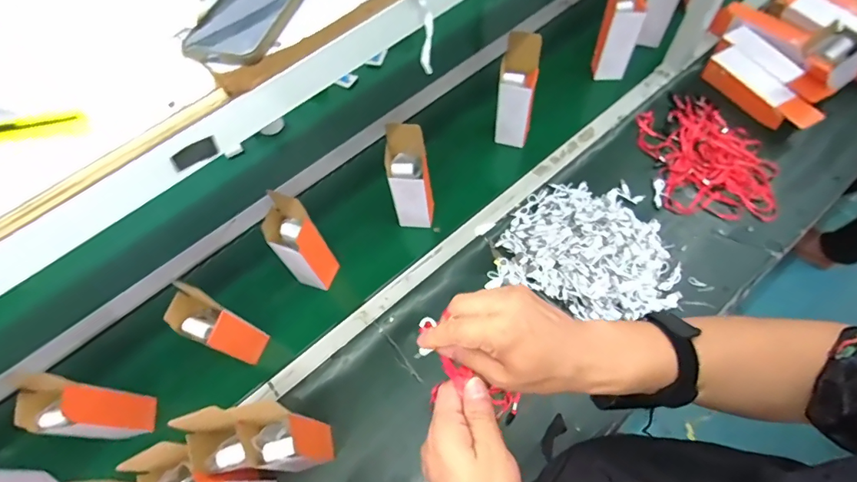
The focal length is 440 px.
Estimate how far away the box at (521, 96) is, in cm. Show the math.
Edge pixels: (526, 31), (506, 145)
True size ≈ 23.4 cm
Size in the image = √((526 - 506)² + (145 - 31)²) = 116 px
Depth = focal length × true size / size in the image = 440 × 23.4 / 116 = 88.8 cm
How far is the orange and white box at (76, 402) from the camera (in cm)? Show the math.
Edge pixels: (15, 401), (156, 414)
True size ≈ 22.1 cm
Size in the image = √((156 - 15)² + (414 - 401)²) = 142 px
Depth = focal length × true size / size in the image = 440 × 22.1 / 142 = 68.5 cm
